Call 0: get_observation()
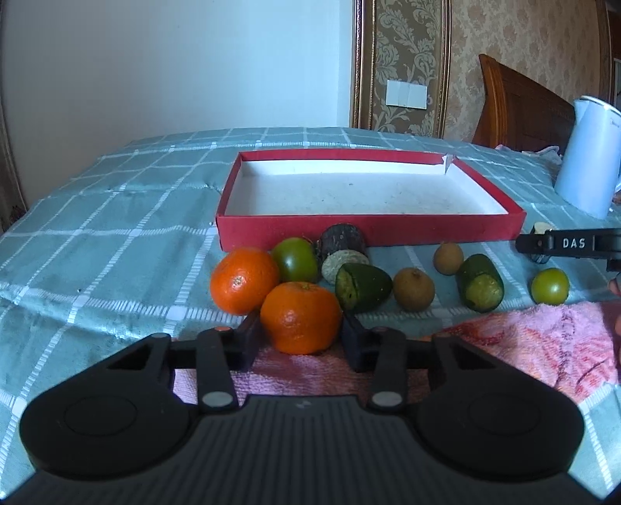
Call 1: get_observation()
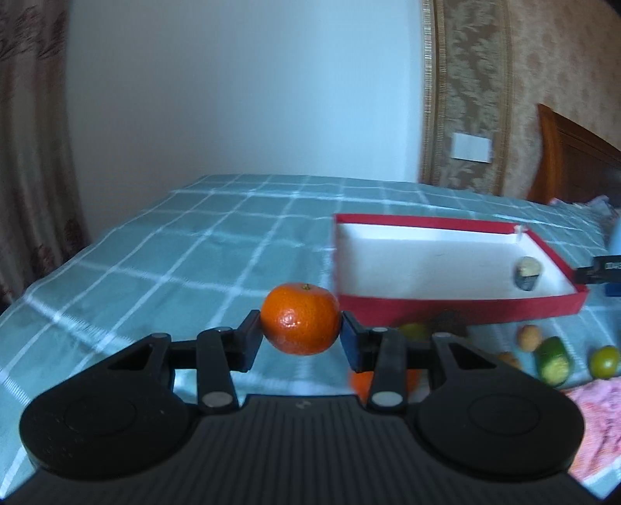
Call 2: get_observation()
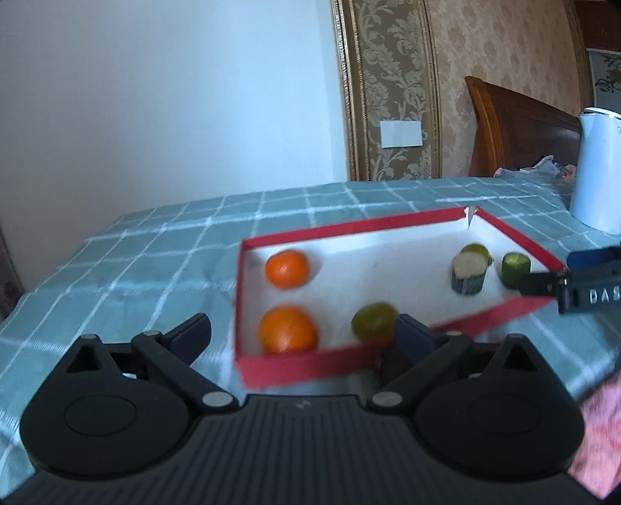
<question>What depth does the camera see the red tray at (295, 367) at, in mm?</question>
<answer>166mm</answer>
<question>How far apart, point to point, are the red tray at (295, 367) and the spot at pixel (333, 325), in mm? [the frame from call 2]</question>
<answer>69mm</answer>
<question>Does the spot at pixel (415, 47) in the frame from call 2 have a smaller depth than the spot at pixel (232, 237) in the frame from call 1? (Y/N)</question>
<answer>N</answer>
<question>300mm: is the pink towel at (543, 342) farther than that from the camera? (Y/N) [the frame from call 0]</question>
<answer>N</answer>
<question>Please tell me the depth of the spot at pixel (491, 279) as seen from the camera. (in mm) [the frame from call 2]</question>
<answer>255mm</answer>
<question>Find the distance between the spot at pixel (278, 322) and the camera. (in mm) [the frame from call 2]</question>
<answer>197mm</answer>
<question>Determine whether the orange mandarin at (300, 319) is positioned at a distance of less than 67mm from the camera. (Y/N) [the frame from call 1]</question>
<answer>N</answer>
